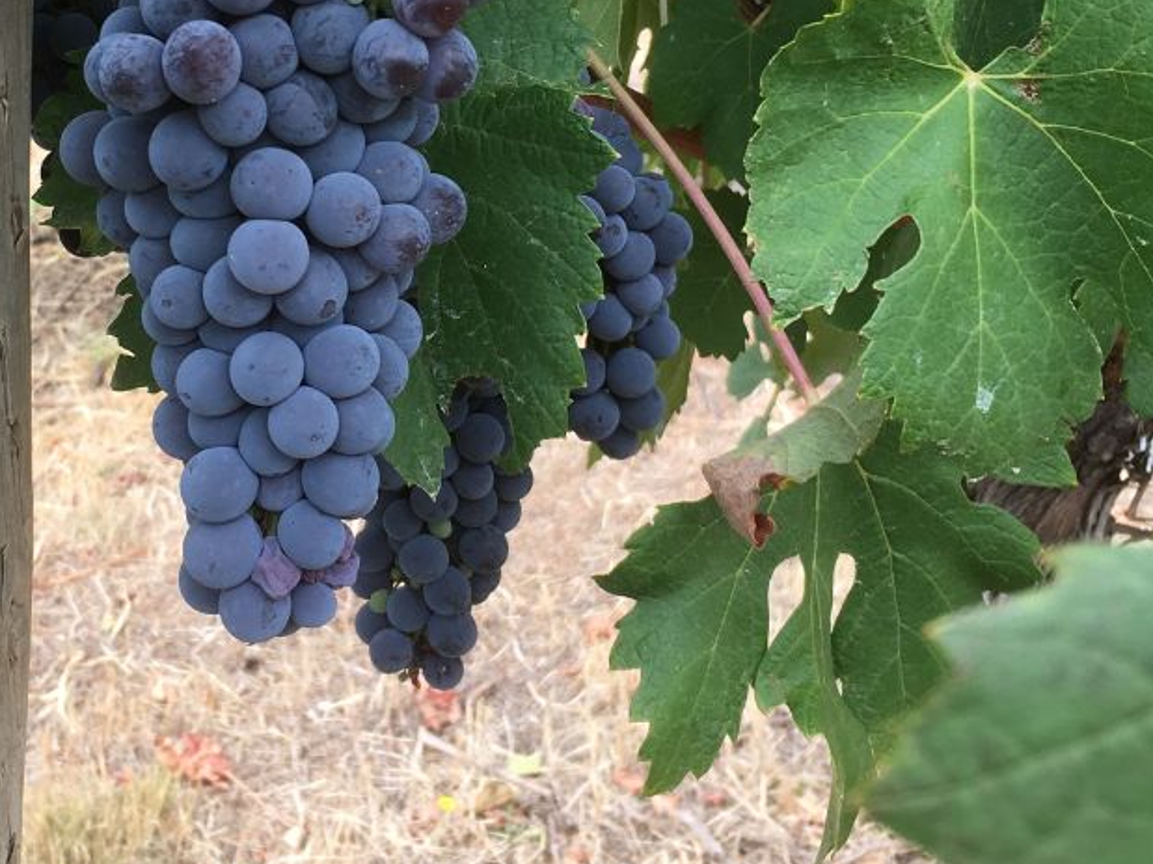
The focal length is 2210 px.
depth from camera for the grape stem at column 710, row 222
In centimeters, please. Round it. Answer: about 51 centimeters
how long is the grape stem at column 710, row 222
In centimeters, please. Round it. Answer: about 9 centimeters
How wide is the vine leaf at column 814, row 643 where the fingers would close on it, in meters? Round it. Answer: about 0.10 meters
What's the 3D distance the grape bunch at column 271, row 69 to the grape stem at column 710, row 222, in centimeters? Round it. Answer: about 15 centimeters
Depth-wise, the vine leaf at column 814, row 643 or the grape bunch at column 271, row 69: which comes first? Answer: the grape bunch
